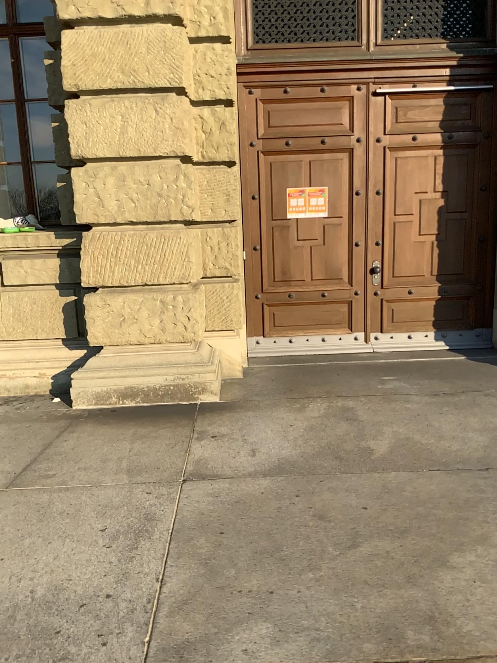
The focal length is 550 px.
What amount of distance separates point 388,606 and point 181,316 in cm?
294

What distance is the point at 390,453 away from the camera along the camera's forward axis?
11.2 ft

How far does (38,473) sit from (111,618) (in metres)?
1.43

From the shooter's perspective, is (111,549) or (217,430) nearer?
(111,549)

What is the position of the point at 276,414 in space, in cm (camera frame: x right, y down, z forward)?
(23, 69, 422)

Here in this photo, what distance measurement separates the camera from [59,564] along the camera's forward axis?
2.46m

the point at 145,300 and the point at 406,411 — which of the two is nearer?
the point at 406,411

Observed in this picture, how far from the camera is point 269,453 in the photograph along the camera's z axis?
3.53m

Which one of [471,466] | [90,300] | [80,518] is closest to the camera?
[80,518]

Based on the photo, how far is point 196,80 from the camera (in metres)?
4.62

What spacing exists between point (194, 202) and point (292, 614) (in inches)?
130

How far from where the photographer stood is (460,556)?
2.39 meters

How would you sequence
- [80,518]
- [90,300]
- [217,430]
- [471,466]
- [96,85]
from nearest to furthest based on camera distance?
[80,518], [471,466], [217,430], [96,85], [90,300]

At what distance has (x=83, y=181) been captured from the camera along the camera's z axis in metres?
4.35

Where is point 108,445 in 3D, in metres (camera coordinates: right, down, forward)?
(-0.94, 0.82, 3.73)

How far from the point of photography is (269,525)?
2.70 meters

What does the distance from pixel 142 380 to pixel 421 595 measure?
273cm

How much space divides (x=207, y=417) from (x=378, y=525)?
186cm

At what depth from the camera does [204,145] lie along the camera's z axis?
4789 millimetres

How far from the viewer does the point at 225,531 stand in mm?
2668

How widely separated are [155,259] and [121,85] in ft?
4.44

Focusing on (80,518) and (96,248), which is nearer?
(80,518)

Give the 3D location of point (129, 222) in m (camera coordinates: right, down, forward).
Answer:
(-0.96, -0.83, 4.46)
